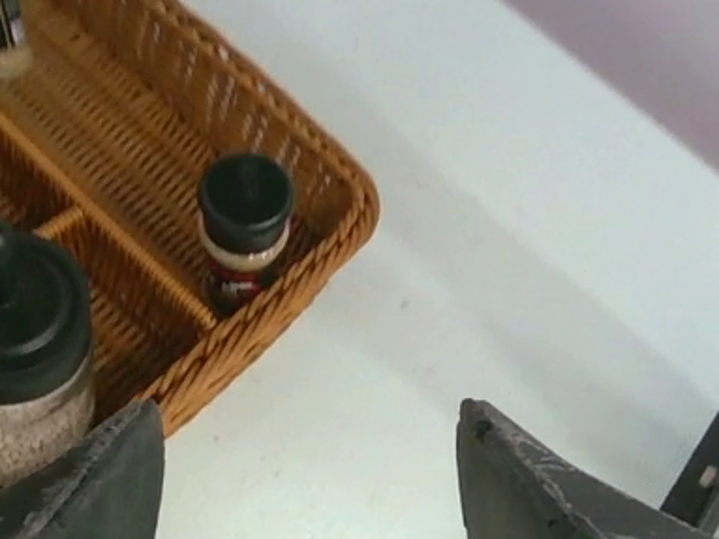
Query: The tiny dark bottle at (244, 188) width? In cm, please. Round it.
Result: 4 cm.
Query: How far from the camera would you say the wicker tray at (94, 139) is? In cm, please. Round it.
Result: 46 cm.
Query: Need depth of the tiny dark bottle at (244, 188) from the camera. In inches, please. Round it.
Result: 13 in.
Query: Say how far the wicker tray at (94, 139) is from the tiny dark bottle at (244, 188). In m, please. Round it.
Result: 0.17 m.
